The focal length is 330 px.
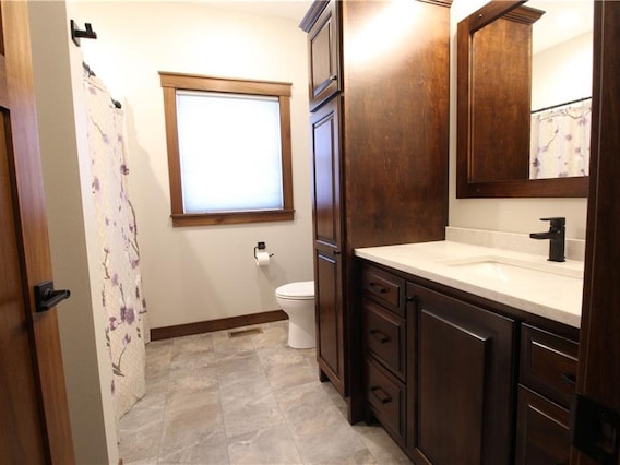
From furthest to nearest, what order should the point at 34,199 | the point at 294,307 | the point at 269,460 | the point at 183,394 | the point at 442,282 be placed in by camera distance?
the point at 294,307 → the point at 183,394 → the point at 269,460 → the point at 442,282 → the point at 34,199

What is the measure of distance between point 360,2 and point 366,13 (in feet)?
0.17

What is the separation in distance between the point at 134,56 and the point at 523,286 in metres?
3.00

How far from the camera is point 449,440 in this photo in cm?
113

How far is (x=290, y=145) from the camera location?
3059 mm

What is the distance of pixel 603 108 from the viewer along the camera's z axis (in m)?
0.33

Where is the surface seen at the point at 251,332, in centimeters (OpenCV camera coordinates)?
(-53, 90, 292)

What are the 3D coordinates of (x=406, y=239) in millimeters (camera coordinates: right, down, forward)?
(526, 39, 1792)

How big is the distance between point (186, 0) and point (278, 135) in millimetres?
1277

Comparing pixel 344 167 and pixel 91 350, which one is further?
pixel 344 167

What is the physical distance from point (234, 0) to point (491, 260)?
108 inches

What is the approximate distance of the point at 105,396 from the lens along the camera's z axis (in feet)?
4.23

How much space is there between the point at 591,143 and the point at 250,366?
2371mm

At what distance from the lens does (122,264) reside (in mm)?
1902

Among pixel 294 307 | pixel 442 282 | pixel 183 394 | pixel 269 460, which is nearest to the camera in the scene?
pixel 442 282

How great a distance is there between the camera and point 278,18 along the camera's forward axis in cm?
291

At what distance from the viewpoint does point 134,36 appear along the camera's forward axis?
8.35ft

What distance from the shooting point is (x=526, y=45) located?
1.44 metres

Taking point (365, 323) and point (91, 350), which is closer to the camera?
point (91, 350)

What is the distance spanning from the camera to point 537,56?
1404 millimetres

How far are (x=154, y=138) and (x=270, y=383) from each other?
2109 mm

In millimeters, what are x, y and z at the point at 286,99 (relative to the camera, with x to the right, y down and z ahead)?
(-218, -1223, 3004)

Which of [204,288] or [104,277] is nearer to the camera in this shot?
[104,277]
